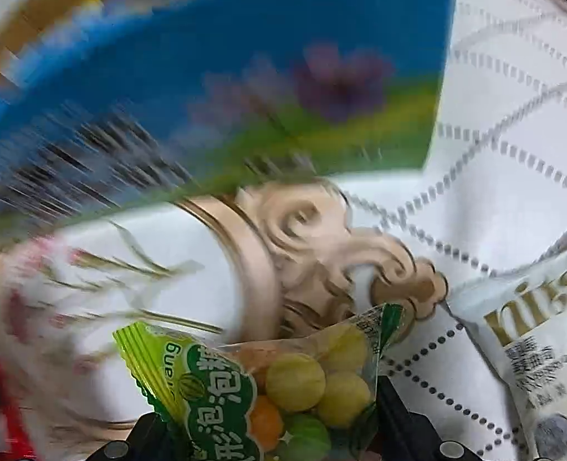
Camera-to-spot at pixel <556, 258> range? around 116 mm
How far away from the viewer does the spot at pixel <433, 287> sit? around 138 mm
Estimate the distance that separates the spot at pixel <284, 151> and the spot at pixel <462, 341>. around 119 mm
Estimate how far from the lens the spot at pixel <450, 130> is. around 155 mm
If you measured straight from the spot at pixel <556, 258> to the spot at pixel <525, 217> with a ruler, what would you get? around 23 mm
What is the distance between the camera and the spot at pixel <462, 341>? around 127 mm
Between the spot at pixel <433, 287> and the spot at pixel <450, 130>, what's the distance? around 80 mm
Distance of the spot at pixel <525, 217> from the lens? around 127 mm
